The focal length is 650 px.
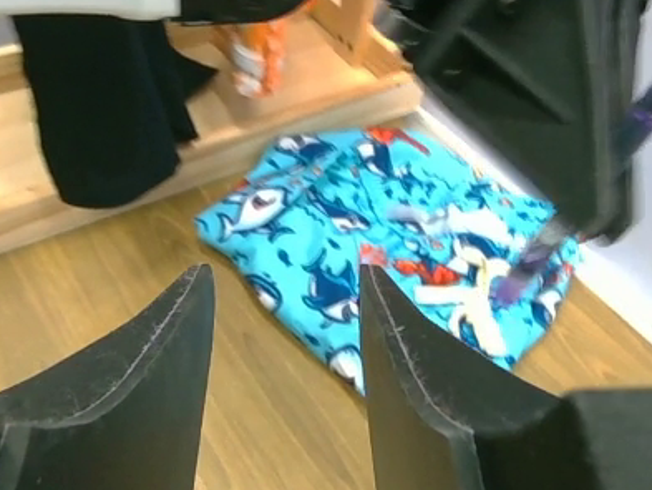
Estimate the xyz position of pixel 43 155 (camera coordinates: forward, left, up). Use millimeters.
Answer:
(470, 208, 66)

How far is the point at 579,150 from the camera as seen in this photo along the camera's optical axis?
20.3cm

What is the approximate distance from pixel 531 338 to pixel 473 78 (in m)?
0.384

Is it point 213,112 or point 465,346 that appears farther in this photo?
point 213,112

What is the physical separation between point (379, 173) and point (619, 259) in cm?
25.1

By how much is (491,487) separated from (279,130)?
0.628 m

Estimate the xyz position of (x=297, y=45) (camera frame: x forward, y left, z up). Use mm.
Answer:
(817, 36, 255)

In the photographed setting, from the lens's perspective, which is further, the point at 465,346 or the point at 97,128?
the point at 97,128

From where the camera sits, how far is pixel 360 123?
730 millimetres

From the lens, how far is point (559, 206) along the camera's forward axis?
0.677 feet

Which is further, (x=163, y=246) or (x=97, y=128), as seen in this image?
(x=163, y=246)

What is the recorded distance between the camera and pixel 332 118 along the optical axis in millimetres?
696

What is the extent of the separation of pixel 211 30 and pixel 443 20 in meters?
0.607

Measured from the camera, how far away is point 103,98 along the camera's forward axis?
44.2 cm

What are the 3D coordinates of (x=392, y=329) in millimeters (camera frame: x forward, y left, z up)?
(105, -10, -13)

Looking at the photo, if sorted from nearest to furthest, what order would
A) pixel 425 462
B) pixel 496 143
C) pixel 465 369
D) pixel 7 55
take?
1. pixel 425 462
2. pixel 465 369
3. pixel 496 143
4. pixel 7 55

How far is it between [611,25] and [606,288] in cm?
47.9

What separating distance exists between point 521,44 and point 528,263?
0.242 ft

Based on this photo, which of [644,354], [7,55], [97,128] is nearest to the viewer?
[97,128]

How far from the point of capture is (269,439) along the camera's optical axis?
1.628 ft

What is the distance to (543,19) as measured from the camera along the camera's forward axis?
21.3 cm

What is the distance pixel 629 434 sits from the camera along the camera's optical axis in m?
0.034

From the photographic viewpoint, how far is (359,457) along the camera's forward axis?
49.6cm
